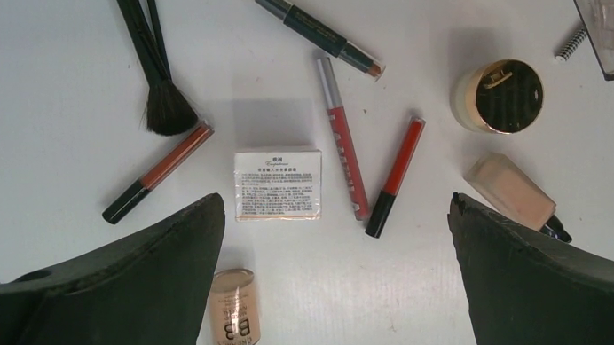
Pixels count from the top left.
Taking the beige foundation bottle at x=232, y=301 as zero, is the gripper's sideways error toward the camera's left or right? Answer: right
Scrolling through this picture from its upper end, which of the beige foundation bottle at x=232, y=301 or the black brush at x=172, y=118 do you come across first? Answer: the black brush
